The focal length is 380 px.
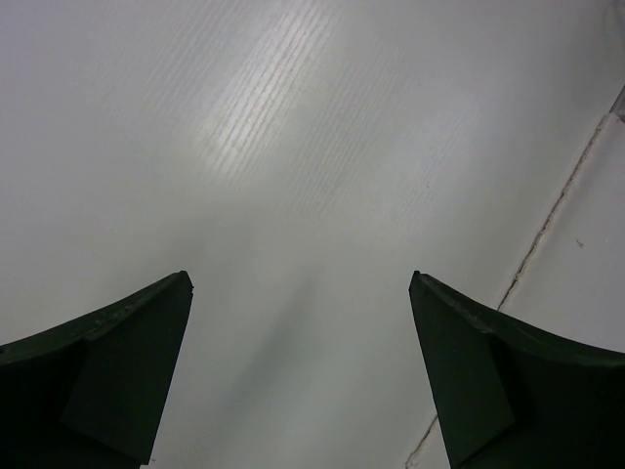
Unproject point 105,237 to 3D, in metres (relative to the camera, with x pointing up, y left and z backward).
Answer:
(-0.002, 0.148, -0.268)

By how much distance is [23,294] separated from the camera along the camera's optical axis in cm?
25.9

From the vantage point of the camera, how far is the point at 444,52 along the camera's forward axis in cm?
31.6

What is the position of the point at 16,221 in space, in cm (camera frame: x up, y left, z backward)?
(0.9, 20.1, -25.4)

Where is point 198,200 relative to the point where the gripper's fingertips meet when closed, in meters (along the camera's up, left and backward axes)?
(0.043, 0.080, -0.132)

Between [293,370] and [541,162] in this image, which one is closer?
[293,370]

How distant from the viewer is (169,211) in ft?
0.91

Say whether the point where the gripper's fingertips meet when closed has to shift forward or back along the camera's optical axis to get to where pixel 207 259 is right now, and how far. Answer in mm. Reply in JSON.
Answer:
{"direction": "forward", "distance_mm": 137}

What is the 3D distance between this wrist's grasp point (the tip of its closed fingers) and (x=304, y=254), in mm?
155

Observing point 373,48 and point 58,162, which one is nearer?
point 58,162

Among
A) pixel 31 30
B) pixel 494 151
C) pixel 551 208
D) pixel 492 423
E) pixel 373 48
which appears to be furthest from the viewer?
pixel 551 208

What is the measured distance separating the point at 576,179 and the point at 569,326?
0.14 meters

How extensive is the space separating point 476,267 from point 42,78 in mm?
363

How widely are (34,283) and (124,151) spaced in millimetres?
109

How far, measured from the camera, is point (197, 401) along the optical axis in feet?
0.97

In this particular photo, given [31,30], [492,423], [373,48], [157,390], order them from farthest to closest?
[373,48], [31,30], [157,390], [492,423]

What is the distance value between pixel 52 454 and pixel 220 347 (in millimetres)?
226

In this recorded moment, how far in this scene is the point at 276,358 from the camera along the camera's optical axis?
0.31 m

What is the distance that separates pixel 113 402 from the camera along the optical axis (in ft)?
0.31

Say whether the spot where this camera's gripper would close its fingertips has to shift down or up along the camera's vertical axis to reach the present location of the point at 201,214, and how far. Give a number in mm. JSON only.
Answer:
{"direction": "up", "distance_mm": 34}

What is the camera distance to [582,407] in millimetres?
55

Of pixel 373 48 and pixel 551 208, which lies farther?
pixel 551 208

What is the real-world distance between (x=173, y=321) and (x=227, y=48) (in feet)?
0.71

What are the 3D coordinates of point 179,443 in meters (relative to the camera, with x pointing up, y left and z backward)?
(-0.162, 0.107, -0.295)

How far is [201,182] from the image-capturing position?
280 millimetres

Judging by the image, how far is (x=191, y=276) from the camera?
0.935 ft

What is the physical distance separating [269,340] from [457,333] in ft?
0.73
